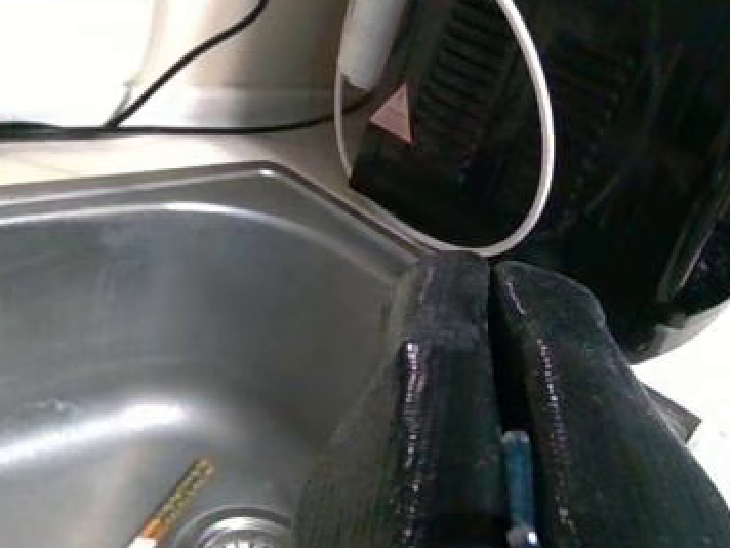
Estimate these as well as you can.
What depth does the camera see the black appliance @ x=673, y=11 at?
Seen from the camera, the black appliance @ x=673, y=11 lies at a depth of 523 millimeters.
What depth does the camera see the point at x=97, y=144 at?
Seen from the camera, the point at x=97, y=144 lies at a depth of 632 millimeters.
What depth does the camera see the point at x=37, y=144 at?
Seen from the camera, the point at x=37, y=144 lies at a depth of 599 millimeters.
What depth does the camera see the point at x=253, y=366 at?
Seen from the camera, the point at x=253, y=366 lies at a depth of 665 millimeters.
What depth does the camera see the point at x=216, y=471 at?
Seen from the camera, the point at x=216, y=471 lies at a depth of 648 millimeters.
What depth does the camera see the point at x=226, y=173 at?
Seen from the camera, the point at x=226, y=173 lies at a depth of 662 millimeters.
